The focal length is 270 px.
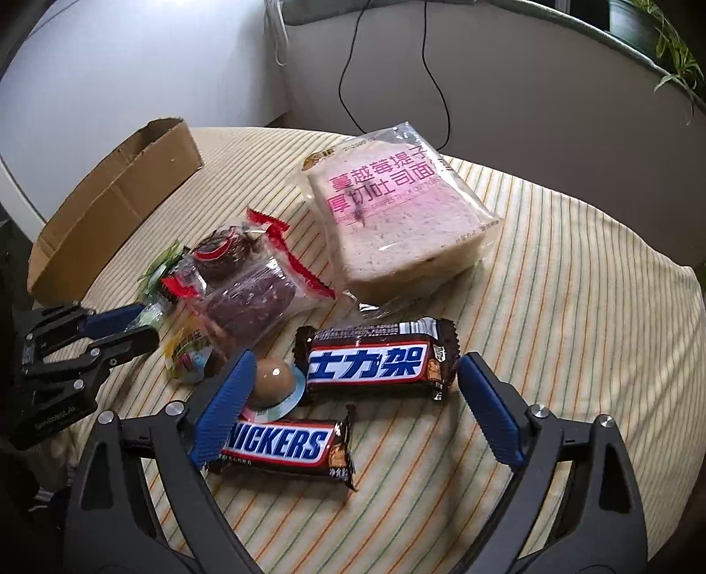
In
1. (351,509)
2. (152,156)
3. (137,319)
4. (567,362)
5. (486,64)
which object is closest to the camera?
(351,509)

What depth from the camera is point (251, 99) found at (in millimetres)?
498

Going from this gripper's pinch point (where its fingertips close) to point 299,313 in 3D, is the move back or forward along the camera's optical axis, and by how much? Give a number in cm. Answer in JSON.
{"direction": "forward", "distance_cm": 2.0}

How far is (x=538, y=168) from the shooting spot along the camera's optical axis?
1.359ft

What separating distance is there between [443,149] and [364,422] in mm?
557

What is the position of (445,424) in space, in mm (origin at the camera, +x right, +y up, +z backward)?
(41, -67, -107)

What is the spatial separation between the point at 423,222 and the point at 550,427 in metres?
0.10

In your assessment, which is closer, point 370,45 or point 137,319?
point 137,319

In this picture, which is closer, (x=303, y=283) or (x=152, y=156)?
(x=303, y=283)

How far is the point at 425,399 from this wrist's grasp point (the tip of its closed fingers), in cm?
4.0

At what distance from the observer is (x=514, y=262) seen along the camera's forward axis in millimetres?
148

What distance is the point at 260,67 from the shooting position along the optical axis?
0.46m

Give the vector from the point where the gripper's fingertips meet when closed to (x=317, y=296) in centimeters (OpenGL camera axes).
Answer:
(-2.0, 2.8, -1.0)

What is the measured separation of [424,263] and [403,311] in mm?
31

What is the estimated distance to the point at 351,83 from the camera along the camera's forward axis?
45.6 centimetres

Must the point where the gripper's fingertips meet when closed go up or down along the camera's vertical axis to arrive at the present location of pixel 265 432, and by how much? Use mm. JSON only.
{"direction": "down", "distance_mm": 28}

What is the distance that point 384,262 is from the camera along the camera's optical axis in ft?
0.41

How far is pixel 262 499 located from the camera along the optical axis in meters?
0.09

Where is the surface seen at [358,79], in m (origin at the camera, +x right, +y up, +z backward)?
(0.008, 0.403, -0.442)

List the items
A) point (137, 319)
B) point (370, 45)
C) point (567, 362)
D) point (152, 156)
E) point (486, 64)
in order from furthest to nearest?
point (370, 45), point (486, 64), point (152, 156), point (137, 319), point (567, 362)

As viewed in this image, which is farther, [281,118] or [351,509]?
[281,118]

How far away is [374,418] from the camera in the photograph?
0.11 metres

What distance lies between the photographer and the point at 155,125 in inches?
10.34

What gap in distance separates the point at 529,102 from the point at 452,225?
16.86 inches

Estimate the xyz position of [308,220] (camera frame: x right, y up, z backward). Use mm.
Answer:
(-32, 41, -186)

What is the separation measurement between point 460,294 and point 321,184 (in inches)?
4.04

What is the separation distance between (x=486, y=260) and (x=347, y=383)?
0.357ft
